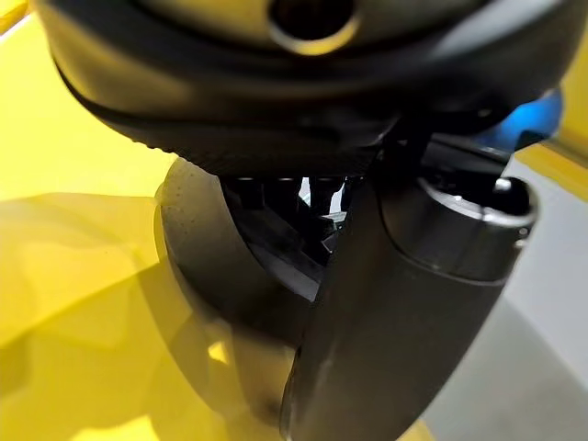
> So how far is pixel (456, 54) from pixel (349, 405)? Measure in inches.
The distance is about 3.2 in.
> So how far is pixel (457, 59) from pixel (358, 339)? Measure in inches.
The distance is about 2.2 in.
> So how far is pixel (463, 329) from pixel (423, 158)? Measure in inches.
The distance is about 1.4 in.
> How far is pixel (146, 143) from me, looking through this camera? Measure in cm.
Roughly 6.5 cm.
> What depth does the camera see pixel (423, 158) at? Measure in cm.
5.1 cm from the camera.
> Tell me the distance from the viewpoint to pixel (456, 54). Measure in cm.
Pixel (456, 54) sits about 4.4 cm away.
